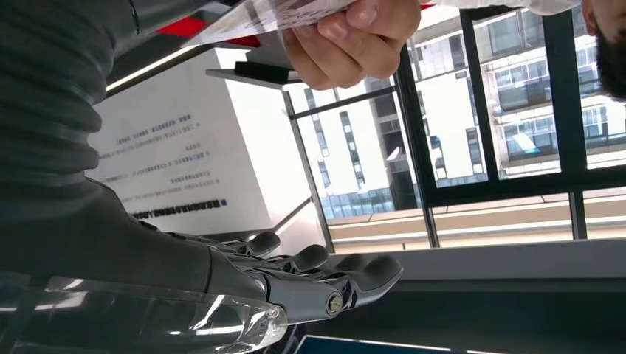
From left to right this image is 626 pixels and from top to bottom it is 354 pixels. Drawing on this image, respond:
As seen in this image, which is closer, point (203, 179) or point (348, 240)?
point (203, 179)

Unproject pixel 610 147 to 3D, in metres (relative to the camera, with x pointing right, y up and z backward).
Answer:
(2.666, 0.303, -2.806)

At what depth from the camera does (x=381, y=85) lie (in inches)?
128.18

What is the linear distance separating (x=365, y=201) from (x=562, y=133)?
6.447 feet

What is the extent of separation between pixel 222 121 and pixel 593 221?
3.547 meters

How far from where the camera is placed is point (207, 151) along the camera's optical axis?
2668 millimetres

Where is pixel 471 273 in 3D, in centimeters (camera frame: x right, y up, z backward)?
(160.7, -93.7, -318.1)

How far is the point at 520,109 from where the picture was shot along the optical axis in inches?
116.47

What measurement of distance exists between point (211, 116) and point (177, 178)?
66.8cm

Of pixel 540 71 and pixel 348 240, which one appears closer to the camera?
pixel 540 71

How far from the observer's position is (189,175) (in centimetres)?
277.5

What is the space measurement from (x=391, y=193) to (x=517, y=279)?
146.2cm

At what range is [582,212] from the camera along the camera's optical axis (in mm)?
2988

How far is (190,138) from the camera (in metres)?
2.684

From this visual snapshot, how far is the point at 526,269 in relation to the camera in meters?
3.012

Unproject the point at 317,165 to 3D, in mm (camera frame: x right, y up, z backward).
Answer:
(60, 179, -3674)

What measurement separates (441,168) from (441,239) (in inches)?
32.05

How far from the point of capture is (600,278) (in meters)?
2.839

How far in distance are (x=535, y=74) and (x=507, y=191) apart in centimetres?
110.2

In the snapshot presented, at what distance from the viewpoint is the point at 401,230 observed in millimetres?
3593
